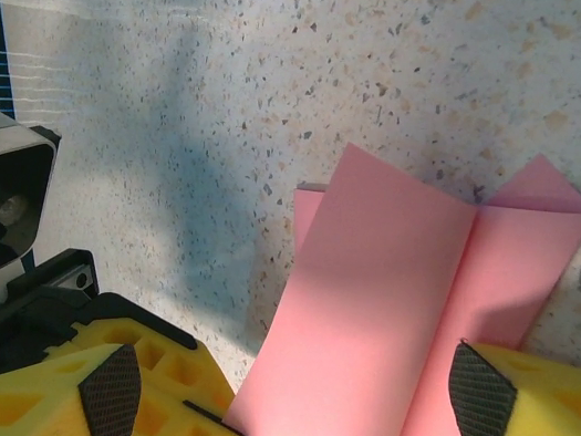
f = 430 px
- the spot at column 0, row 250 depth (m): 0.123
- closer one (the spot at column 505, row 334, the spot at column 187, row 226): spot at column 505, row 334
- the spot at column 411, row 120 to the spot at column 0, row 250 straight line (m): 0.118
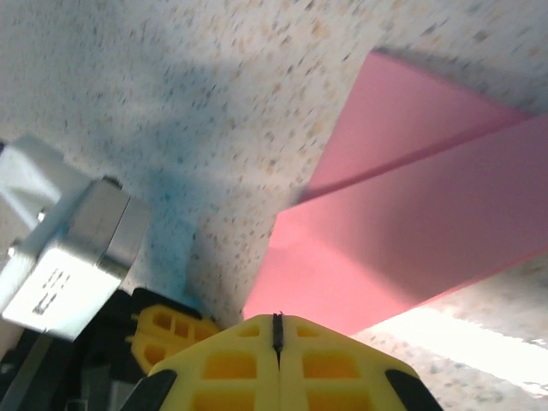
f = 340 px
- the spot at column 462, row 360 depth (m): 0.109
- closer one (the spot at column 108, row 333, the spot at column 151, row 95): spot at column 108, row 333
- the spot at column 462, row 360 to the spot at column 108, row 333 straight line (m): 0.138
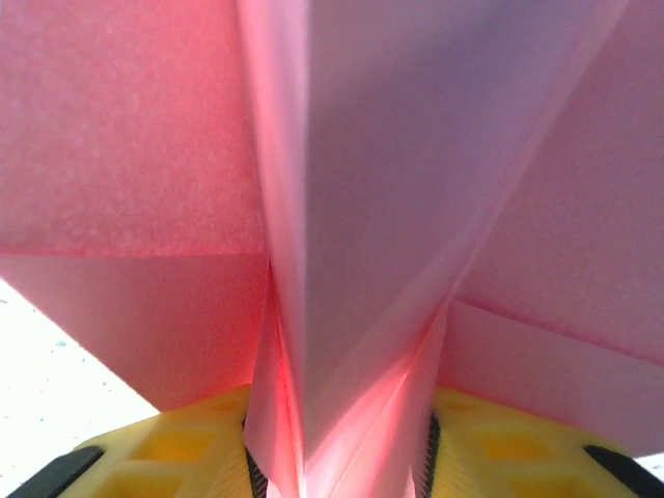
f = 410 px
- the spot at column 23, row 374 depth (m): 0.135
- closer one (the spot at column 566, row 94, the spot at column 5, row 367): spot at column 566, row 94
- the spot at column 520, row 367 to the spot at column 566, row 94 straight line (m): 0.052
